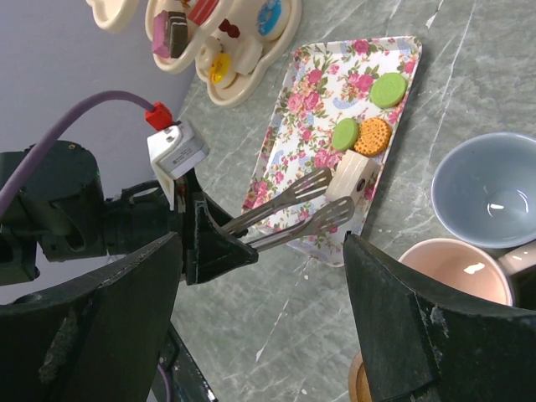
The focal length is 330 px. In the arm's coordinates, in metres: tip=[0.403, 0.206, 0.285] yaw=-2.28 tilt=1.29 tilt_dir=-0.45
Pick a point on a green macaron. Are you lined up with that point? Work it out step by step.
Green macaron: pixel (388, 91)
Spot straight below the gripper: (442, 276)
Error right in the picture: about -0.024 m
Error up in the picture: about 0.223 m
Picture right, in the arm's axes = (cos(yaw), sin(yaw)) = (cos(-2.28), sin(-2.28)) = (-0.651, -0.759)
Picture up, in the arm's axes = (-sin(yaw), cos(yaw)) = (0.759, -0.651)
Move = error right * picture right + error up * picture up = -0.024 * (-0.651, -0.759) + 0.223 * (0.759, -0.651) = (0.185, -0.127) m
Goal = tip + move = (0.403, 0.206) + (0.185, -0.127) = (0.588, 0.079) m
Distance to move = sqrt(0.185^2 + (-0.127)^2) = 0.224 m
Lined up (within 0.02 m)? 0.224 >= 0.02, so no
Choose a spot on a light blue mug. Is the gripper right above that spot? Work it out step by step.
Light blue mug: pixel (484, 180)
Spot straight below the gripper: (442, 276)
Error right in the picture: about 0.062 m
Error up in the picture: about 0.073 m
Picture right, in the arm's axes = (cos(yaw), sin(yaw)) = (cos(-2.28), sin(-2.28)) = (-0.651, -0.759)
Picture up, in the arm's axes = (-sin(yaw), cos(yaw)) = (0.759, -0.651)
Move = error right * picture right + error up * picture up = 0.062 * (-0.651, -0.759) + 0.073 * (0.759, -0.651) = (0.015, -0.095) m
Goal = tip + move = (0.403, 0.206) + (0.015, -0.095) = (0.418, 0.111) m
Distance to move = sqrt(0.015^2 + (-0.095)^2) = 0.096 m
Lined up (within 0.02 m)? 0.096 >= 0.02, so no
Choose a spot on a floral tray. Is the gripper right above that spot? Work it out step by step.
Floral tray: pixel (330, 77)
Spot straight below the gripper: (442, 276)
Error right in the picture: about -0.108 m
Error up in the picture: about 0.291 m
Picture right, in the arm's axes = (cos(yaw), sin(yaw)) = (cos(-2.28), sin(-2.28)) = (-0.651, -0.759)
Picture up, in the arm's axes = (-sin(yaw), cos(yaw)) = (0.759, -0.651)
Move = error right * picture right + error up * picture up = -0.108 * (-0.651, -0.759) + 0.291 * (0.759, -0.651) = (0.291, -0.107) m
Goal = tip + move = (0.403, 0.206) + (0.291, -0.107) = (0.694, 0.099) m
Distance to move = sqrt(0.291^2 + (-0.107)^2) = 0.310 m
Lined up (within 0.02 m)? 0.310 >= 0.02, so no
